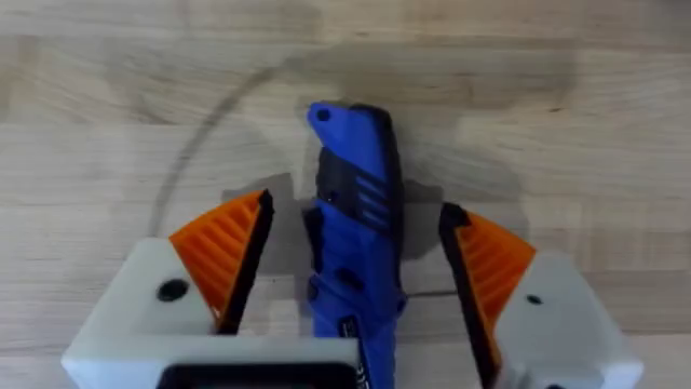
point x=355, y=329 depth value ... 20.2 cm
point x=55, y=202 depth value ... 22.1 cm
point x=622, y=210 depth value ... 24.9 cm
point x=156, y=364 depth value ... 10.9 cm
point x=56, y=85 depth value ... 21.2 cm
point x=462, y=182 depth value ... 23.8 cm
